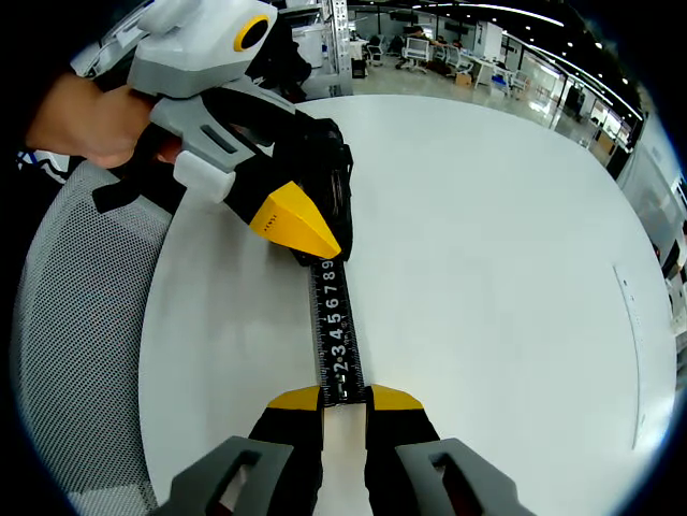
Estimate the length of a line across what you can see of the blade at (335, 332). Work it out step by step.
Actual span ≈ 2.1 cm
Opposite edges: (317, 334), (355, 330)
Span in pixels = sqrt((355 - 317)^2 + (334 - 330)^2) = 38 px
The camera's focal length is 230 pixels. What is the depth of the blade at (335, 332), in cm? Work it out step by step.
Depth = focal length * actual span / span in pixels = 230 * 2.1 / 38 = 12.7 cm
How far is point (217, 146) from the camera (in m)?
0.091
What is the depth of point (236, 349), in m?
0.144
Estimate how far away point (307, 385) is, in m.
0.131
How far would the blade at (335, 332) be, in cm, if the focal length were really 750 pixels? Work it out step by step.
Depth = focal length * actual span / span in pixels = 750 * 2.1 / 38 = 41.4 cm
